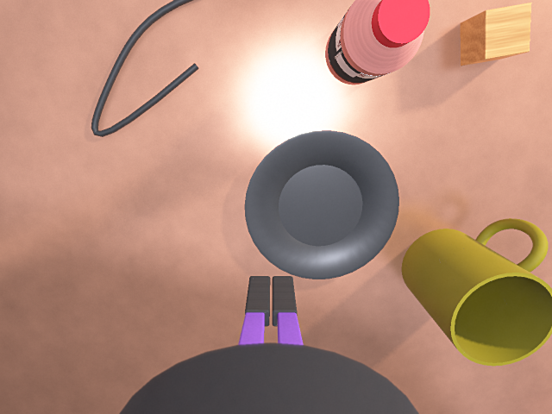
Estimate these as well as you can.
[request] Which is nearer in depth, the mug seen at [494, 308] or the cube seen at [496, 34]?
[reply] The cube
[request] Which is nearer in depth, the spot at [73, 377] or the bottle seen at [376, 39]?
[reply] The bottle seen at [376, 39]
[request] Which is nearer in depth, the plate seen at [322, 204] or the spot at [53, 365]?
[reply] The plate seen at [322, 204]
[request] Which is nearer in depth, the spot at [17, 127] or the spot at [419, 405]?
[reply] The spot at [17, 127]
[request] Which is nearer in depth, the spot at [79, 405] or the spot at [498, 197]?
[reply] The spot at [498, 197]
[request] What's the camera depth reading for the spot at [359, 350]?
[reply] Approximately 38.0 centimeters
